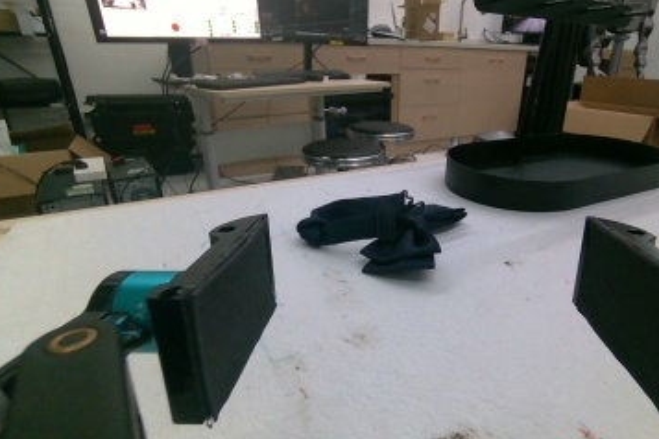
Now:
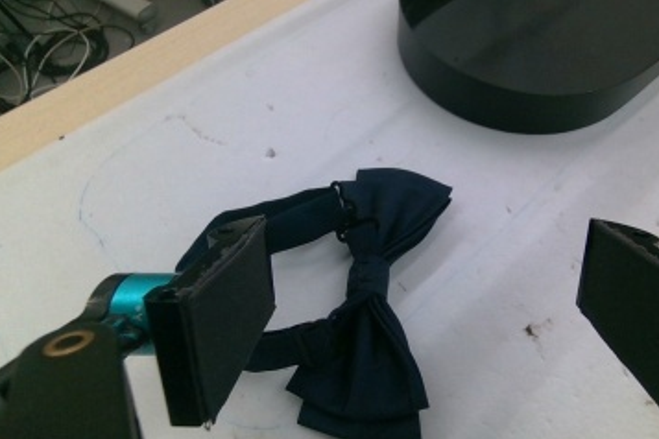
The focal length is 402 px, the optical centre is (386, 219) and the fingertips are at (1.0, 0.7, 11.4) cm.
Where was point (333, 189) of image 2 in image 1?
[402, 194]
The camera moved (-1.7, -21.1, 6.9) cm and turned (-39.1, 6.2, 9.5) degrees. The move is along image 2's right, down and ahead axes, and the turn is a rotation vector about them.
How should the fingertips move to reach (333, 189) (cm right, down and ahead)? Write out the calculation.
Match in image 1: (402, 194)
Lens distortion: small
Corrected for the turn = (402, 194) rotated by (39.1, -6.2, -9.5) degrees = (319, -150)
Disparity in y = -150 - 189 = -339 px
Pixels from centre = -150 - 219 = -369 px
Depth = (focal length * move down - pixels from centre * move ahead) / disparity = (402 * (-21.1) - (-369) * 6.9) / (-339) = (-8482.2 - (-2546.1)) / (-339) = -5936.1 / (-339) = 17.5 cm
Right of the camera = (x - centre x) * depth / focal length = (333 - 386) * 17.5 / 402 = -2.3 cm
Down from the camera = (y - centre y) * depth / focal length = (189 - 219) * 17.5 / 402 = -1.3 cm
From the fingertips = (right, down, depth) - fingertips = (-2.3, -1.3, 17.5) - (1.0, 0.7, 11.4) = (-3.3, -2.0, 6.1) cm
If I closed now, would that point be between the fingertips? no
